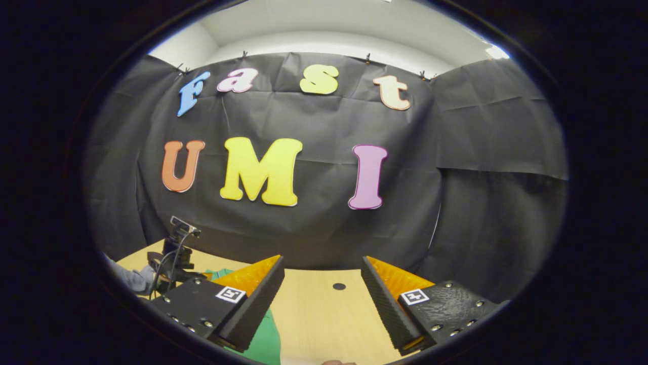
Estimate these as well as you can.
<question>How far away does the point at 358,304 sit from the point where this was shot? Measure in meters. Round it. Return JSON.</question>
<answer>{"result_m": 0.44}</answer>
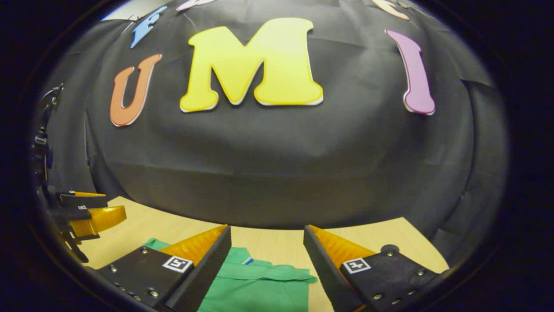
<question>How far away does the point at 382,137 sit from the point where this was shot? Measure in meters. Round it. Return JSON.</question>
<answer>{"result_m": 0.35}</answer>
